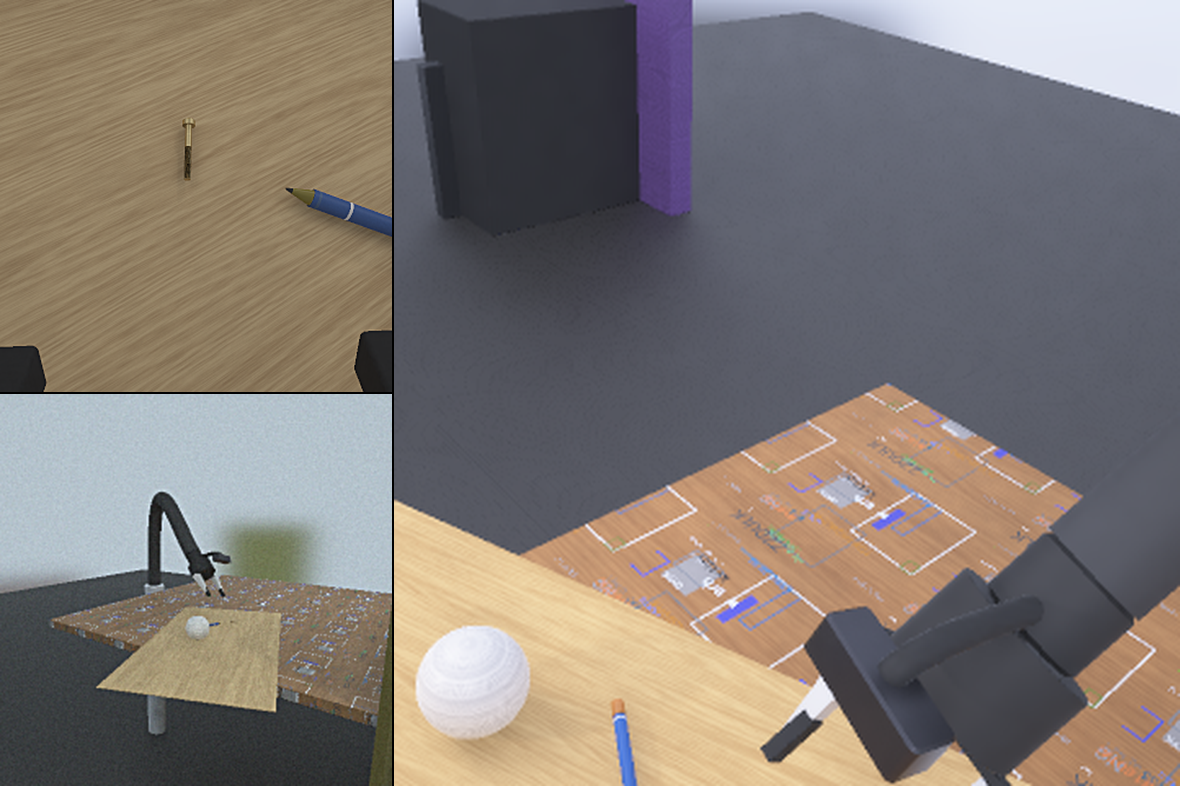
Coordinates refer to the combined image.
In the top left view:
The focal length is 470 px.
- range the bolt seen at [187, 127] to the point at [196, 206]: 1.4 in
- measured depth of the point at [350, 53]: 9.4 in
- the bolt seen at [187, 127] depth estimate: 7.9 in
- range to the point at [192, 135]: 8.1 in
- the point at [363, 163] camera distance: 8.6 in
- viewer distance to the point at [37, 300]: 6.8 in
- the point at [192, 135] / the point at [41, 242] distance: 3.0 in
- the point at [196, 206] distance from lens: 7.7 in
